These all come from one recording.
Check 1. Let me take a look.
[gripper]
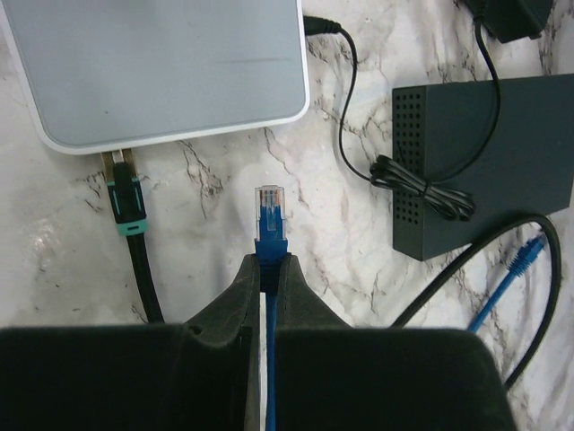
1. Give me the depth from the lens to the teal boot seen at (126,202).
approx. 5.3 inches
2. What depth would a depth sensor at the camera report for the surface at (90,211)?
approx. 5.7 inches
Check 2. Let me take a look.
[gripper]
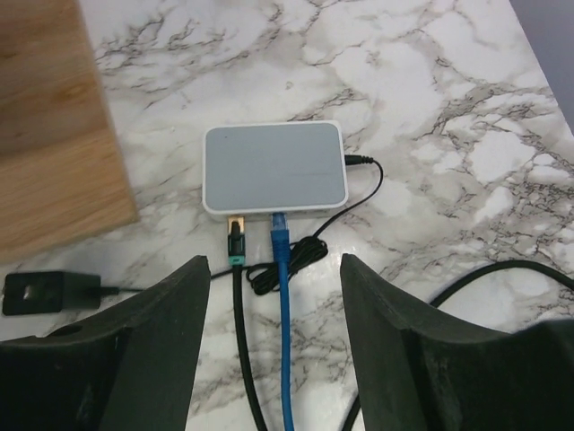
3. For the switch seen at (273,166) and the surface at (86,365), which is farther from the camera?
the switch seen at (273,166)
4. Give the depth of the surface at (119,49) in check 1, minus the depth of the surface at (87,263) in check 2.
-5.6 inches
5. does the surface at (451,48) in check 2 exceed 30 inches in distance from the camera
no
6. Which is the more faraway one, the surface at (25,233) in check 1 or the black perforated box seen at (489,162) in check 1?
the black perforated box seen at (489,162) in check 1
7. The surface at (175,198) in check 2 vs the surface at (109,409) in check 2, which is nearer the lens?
the surface at (109,409) in check 2
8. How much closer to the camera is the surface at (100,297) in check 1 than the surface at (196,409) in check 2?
3.4 inches
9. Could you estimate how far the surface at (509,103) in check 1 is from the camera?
approx. 8.3 inches
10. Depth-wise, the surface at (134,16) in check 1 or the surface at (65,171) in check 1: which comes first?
the surface at (134,16) in check 1
